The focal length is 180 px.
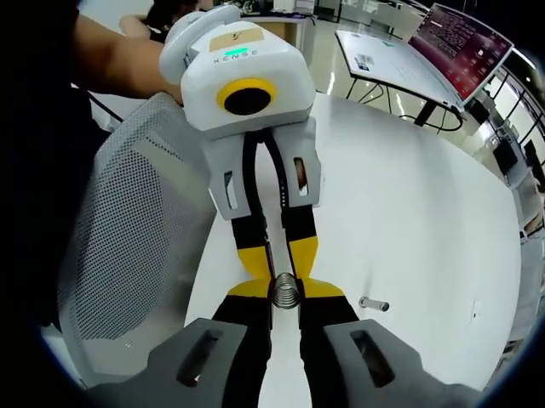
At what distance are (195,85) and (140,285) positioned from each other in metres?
0.268

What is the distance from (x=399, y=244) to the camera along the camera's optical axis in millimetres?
235

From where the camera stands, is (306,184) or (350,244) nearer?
(306,184)

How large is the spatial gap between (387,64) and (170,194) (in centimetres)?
45.6

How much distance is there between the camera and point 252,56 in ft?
0.188

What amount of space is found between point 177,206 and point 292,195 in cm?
20.8

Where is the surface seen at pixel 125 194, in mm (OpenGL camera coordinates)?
(-184, 8, -157)

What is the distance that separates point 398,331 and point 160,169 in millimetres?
416

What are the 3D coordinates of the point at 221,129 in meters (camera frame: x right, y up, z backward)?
(-0.036, 0.045, -0.103)

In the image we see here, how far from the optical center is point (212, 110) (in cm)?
8.0

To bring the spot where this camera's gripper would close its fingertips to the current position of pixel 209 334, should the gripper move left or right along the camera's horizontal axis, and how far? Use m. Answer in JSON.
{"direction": "left", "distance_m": 0.031}

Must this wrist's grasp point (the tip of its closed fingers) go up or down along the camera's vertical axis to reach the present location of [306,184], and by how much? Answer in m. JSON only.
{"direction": "up", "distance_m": 0.073}

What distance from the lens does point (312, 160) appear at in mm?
123

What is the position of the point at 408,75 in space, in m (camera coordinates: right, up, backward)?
(0.250, 0.247, -0.219)

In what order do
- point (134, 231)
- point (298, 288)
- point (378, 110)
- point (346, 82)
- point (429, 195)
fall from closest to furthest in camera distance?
1. point (298, 288)
2. point (134, 231)
3. point (429, 195)
4. point (378, 110)
5. point (346, 82)

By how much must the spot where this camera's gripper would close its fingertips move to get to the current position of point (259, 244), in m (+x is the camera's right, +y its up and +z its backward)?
(-0.019, 0.031, -0.001)

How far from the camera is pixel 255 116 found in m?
0.095

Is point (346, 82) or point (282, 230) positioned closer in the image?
point (282, 230)

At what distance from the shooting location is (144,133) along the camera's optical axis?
0.155m

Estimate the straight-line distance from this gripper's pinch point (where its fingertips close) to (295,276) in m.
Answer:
0.010

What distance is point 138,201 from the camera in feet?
0.588

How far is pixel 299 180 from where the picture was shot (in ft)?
0.412

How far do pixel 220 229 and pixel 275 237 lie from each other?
0.080 m

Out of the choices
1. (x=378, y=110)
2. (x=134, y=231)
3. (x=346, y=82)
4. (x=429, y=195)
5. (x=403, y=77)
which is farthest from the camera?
(x=346, y=82)

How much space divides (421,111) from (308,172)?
0.581 m

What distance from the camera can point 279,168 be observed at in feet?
0.413

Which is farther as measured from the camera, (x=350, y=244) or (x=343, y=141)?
(x=343, y=141)
